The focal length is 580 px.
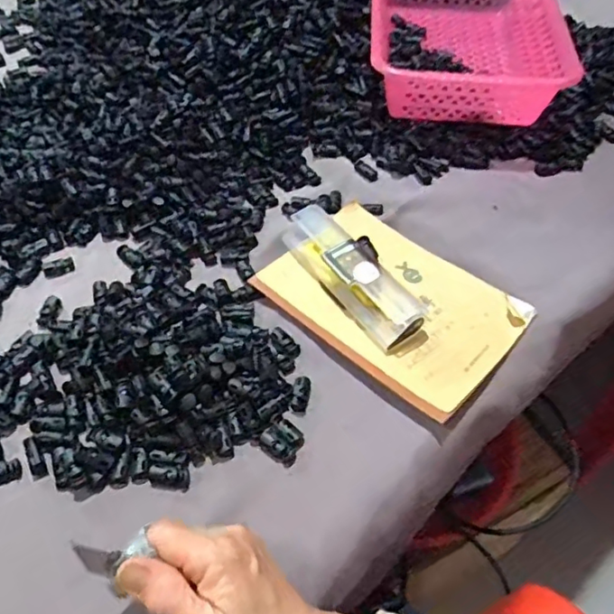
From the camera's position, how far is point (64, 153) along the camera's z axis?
587mm

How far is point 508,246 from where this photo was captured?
1.880 feet

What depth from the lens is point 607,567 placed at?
3.213ft

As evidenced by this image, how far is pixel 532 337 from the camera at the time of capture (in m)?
0.486

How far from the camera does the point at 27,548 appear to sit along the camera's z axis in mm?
385

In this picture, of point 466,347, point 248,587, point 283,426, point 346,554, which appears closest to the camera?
point 248,587

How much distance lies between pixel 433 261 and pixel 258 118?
258 mm

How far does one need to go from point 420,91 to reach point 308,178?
5.84 inches

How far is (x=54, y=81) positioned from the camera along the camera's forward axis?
0.694m

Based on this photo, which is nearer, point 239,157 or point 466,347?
point 466,347

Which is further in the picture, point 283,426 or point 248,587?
point 283,426

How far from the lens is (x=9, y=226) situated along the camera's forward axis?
55.2 centimetres

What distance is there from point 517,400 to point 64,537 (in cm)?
34.8

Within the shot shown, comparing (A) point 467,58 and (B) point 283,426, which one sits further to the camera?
(A) point 467,58

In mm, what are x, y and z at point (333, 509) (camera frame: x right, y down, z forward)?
(19, 142, 412)

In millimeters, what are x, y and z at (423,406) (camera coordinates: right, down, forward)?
(89, 76, 445)

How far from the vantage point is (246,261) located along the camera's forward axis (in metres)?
0.543

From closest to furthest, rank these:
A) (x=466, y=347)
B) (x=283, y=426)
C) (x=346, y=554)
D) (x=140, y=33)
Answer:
1. (x=346, y=554)
2. (x=283, y=426)
3. (x=466, y=347)
4. (x=140, y=33)

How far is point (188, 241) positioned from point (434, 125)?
1.000ft

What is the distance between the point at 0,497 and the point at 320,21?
0.592 metres

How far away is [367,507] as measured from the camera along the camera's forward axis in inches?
16.50

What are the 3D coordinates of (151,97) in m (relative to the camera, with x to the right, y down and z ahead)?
(-0.176, -0.237, 0.644)

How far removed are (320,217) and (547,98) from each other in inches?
11.38
